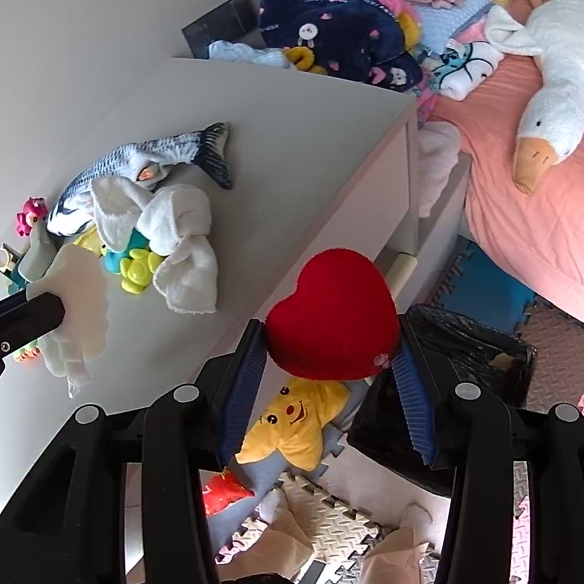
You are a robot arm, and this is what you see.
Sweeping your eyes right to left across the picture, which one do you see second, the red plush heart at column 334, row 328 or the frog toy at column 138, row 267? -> the frog toy
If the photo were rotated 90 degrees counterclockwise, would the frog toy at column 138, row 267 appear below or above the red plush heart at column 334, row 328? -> below
